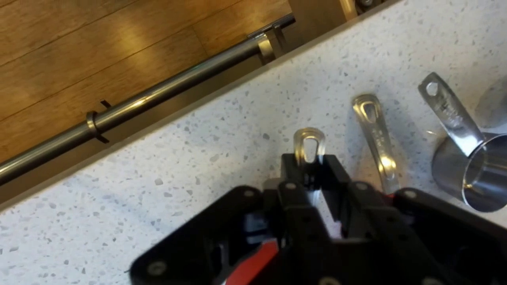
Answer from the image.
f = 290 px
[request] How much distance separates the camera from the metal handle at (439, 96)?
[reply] approx. 18.8 cm
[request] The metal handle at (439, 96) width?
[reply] approx. 1.8 cm
